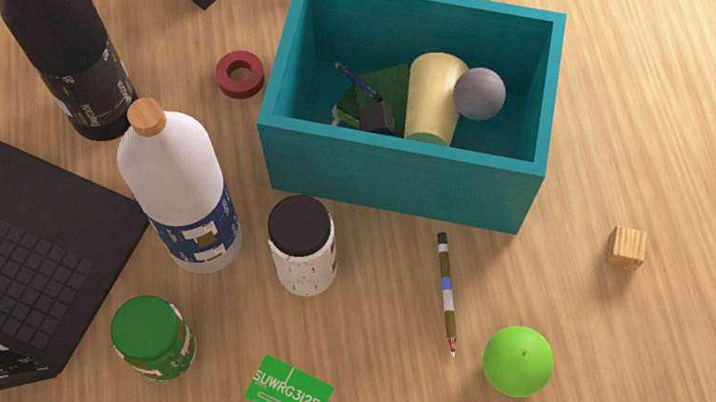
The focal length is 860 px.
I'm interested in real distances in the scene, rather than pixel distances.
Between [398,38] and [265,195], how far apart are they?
0.25 meters

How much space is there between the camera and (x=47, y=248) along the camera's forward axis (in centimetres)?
100.7

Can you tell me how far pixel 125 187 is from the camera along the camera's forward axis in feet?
3.44

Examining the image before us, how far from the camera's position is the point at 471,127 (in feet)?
3.54

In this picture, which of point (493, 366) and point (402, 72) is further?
point (402, 72)

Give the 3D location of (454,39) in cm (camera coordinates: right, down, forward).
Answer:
(11.3, -19.0, 100.9)

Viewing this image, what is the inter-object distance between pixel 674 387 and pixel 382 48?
1.701ft

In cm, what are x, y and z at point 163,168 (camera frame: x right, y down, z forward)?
(-17.4, -3.0, 77.4)

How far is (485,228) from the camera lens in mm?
1026

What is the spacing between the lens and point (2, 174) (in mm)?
1044

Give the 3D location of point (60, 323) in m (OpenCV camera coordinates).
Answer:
(-0.334, 0.138, 0.973)

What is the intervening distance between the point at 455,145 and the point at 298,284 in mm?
273

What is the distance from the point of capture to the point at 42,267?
997 mm

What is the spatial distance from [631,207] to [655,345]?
16.8 cm

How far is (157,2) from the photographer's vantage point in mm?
1154

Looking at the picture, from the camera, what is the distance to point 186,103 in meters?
1.09

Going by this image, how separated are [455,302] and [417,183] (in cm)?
15.2

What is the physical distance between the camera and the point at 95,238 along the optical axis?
101.2 cm

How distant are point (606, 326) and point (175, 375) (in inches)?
19.16

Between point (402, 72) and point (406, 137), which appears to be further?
point (402, 72)
